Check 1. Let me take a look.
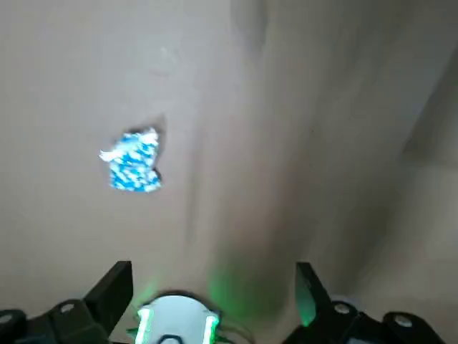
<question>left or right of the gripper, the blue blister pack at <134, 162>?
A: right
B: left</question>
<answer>B</answer>
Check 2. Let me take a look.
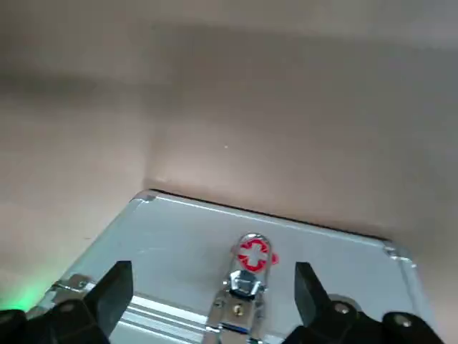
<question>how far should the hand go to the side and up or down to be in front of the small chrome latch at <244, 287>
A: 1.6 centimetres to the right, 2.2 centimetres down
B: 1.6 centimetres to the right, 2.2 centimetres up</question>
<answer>A</answer>
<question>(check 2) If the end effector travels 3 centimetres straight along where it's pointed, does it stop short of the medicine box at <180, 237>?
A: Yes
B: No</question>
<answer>A</answer>
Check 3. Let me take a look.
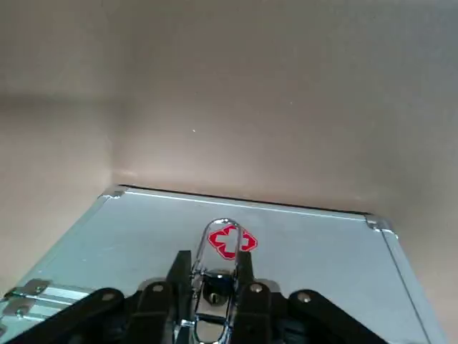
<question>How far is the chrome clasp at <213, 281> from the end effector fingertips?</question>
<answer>1.2 centimetres</answer>
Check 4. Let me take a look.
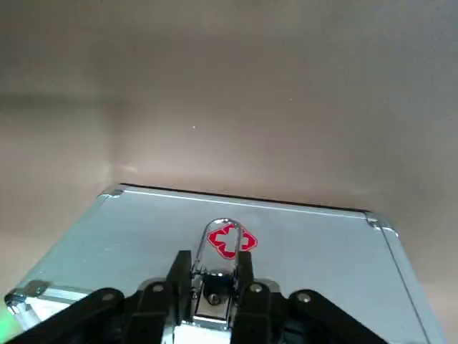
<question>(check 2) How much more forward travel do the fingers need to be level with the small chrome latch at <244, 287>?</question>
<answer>1.5 centimetres</answer>
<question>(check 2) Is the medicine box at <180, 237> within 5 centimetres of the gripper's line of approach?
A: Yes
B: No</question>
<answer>A</answer>
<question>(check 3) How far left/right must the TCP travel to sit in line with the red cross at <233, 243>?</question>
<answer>1.0 centimetres to the right</answer>
